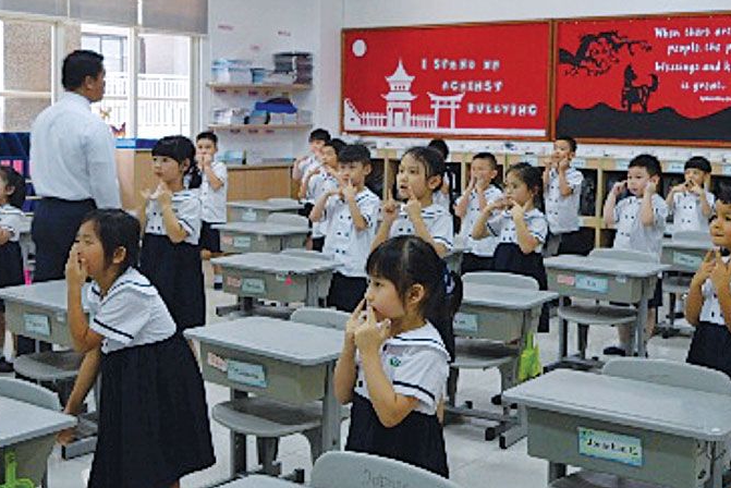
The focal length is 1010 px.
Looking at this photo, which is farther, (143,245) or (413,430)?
(143,245)

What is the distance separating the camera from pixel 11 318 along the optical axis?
4015 mm

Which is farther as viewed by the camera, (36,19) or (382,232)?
(36,19)

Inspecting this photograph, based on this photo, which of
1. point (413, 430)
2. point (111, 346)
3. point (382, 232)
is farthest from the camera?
point (382, 232)

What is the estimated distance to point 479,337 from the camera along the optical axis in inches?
170

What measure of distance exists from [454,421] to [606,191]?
14.7 feet

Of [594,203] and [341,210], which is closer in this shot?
[341,210]

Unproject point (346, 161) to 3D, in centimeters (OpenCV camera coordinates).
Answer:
(-9, -41, 499)

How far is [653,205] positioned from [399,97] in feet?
14.0

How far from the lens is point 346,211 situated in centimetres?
511

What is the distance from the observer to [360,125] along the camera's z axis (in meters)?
10.4

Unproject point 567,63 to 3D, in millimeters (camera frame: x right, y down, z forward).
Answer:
(1805, -1616, 8990)

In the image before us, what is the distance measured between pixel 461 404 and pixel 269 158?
5.77m

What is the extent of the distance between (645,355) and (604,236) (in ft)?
10.3

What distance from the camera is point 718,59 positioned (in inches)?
324

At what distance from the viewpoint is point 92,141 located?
4.06m

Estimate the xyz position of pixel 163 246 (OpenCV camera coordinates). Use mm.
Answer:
(-1010, 13, 5053)

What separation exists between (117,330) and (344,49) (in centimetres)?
800

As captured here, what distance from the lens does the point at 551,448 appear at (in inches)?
110

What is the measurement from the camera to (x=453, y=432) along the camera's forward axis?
4.59 m

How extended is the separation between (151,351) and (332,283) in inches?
91.8

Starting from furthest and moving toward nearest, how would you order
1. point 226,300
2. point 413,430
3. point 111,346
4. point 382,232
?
point 226,300 > point 382,232 > point 111,346 > point 413,430

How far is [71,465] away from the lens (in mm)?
4024
